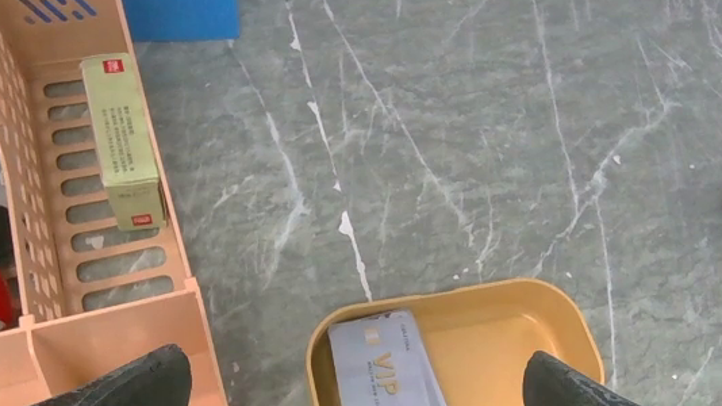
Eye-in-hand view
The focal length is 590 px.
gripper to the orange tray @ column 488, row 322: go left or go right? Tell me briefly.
Confirmed: right.
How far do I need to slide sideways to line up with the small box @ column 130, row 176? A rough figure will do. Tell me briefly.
Close to 0.15 meters left.
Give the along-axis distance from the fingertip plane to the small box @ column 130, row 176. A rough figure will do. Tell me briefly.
0.20 meters ahead.
